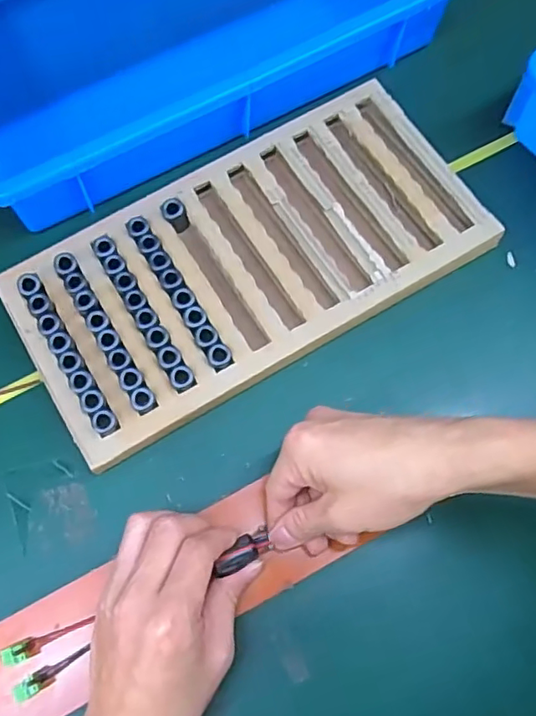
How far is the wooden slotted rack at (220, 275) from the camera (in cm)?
45.9
